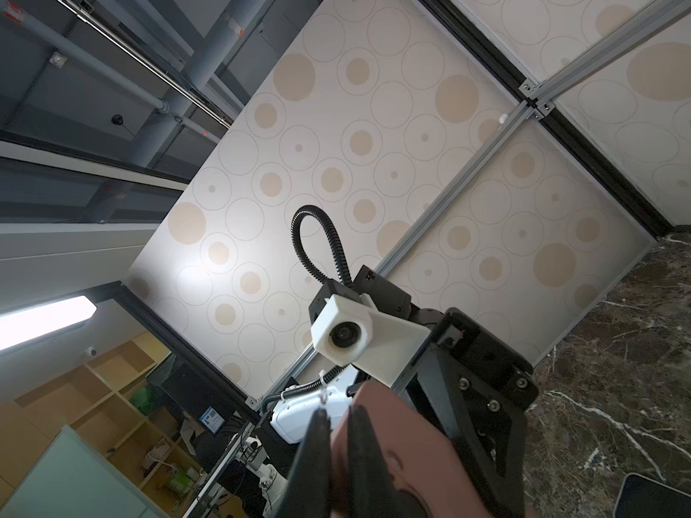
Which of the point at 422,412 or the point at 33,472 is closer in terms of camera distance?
the point at 422,412

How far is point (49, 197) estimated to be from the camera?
2158 mm

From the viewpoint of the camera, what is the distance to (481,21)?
0.649 m

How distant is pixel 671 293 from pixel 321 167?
0.764 m

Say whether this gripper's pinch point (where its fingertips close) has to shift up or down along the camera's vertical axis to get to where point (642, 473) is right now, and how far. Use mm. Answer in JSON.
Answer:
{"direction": "down", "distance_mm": 243}

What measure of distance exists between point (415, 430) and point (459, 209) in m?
0.680

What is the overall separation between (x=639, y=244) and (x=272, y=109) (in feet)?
3.173

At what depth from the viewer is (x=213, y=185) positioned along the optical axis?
75.1 centimetres

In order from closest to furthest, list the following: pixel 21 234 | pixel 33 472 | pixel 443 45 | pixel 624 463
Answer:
1. pixel 624 463
2. pixel 443 45
3. pixel 21 234
4. pixel 33 472

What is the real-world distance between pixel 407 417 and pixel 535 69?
0.786 meters

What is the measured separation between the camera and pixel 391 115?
2.360ft

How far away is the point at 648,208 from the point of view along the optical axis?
0.689 metres

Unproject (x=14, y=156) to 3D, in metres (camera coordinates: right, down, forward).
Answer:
(-1.613, -0.470, 1.385)

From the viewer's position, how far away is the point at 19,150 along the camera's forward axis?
4.556 ft

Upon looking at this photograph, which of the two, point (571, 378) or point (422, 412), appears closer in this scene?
point (422, 412)

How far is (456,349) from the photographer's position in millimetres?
204

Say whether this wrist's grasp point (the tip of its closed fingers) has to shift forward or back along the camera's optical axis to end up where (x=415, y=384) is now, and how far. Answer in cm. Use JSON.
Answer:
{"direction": "forward", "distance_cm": 10.1}

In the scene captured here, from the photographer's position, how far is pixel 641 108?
539mm

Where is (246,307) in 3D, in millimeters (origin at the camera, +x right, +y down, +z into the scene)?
(-267, 122, 782)

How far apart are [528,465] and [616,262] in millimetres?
518

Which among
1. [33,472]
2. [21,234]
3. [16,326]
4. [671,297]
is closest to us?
[16,326]

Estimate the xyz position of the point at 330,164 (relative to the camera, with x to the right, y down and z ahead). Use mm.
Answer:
(-39, -225, 736)

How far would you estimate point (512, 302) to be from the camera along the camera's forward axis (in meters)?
0.755

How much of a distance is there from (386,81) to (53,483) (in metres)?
3.110

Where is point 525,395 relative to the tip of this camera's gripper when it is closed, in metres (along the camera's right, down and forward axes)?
(0.116, 0.031, 0.092)

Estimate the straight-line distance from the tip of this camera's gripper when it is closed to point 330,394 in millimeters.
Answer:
324

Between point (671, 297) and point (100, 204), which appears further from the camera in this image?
point (100, 204)
